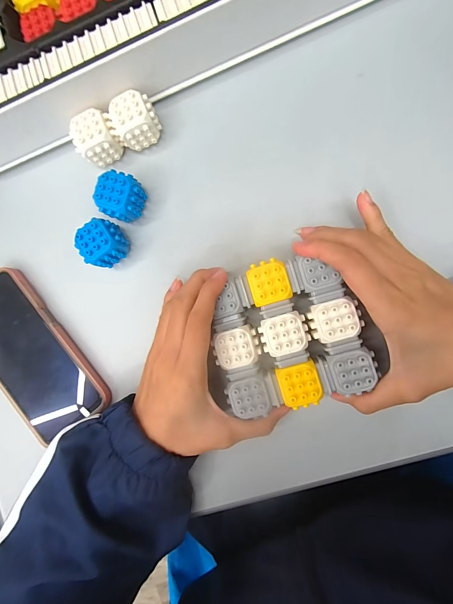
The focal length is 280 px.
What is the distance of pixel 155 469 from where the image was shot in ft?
0.692

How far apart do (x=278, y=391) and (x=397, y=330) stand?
0.094m

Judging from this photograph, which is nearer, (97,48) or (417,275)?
(417,275)

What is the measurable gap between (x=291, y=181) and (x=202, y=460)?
26.5 centimetres

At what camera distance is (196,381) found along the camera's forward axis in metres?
0.196

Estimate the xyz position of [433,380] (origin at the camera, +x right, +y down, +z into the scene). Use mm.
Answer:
(139, 53, 189)

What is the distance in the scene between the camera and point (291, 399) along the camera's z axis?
21.2 cm

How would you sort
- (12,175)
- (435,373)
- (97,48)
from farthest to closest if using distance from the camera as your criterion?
1. (12,175)
2. (97,48)
3. (435,373)

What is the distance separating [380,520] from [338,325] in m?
0.168

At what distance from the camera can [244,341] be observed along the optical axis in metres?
0.217

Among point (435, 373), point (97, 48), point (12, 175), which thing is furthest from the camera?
point (12, 175)

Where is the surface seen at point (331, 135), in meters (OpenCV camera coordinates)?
(0.090, -0.144, 0.242)

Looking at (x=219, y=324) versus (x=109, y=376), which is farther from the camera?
(x=109, y=376)

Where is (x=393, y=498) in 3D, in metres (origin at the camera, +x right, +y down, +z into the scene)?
(0.148, 0.175, 0.250)

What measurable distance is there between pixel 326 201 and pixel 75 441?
0.938 feet

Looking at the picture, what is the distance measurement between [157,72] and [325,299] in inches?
8.97

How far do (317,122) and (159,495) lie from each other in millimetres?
332

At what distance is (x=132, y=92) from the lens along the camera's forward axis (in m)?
0.229

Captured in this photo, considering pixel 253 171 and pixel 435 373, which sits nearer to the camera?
pixel 435 373

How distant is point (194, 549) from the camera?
405 mm

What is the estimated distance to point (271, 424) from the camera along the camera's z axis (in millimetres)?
221

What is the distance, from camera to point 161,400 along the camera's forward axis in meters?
0.204

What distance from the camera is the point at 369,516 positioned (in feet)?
0.764
